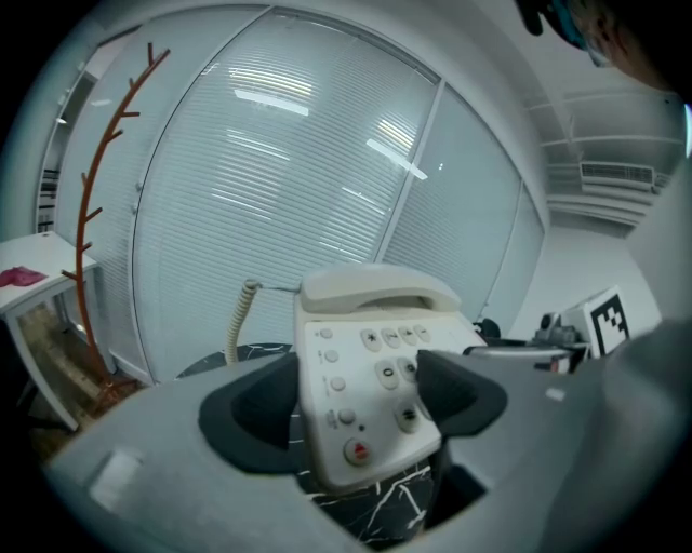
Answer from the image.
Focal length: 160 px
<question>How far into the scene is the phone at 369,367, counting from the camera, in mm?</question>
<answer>92 mm from the camera.</answer>
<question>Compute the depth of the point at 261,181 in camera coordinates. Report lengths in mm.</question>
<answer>About 554 mm from the camera.</answer>
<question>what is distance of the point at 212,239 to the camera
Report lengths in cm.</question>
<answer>55.4 cm, roughly.</answer>
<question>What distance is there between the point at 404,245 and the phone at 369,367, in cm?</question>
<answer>My estimate is 77.2 cm.</answer>
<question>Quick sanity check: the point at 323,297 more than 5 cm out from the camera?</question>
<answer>Yes</answer>
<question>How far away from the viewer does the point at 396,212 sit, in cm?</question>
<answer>That's 70.0 cm.</answer>
